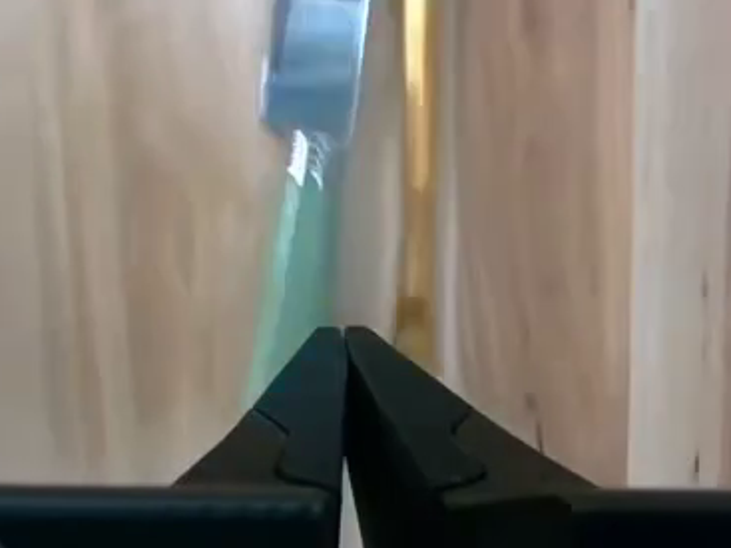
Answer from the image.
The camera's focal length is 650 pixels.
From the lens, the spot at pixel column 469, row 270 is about 5.7 inches away.
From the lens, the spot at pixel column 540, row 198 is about 5.8 inches away.
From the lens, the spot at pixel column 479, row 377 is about 5.8 inches away.
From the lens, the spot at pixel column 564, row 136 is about 5.8 inches away.
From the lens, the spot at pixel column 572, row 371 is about 6.1 inches away.
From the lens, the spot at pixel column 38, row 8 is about 4.5 inches away.
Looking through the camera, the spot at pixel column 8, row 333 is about 4.6 inches away.
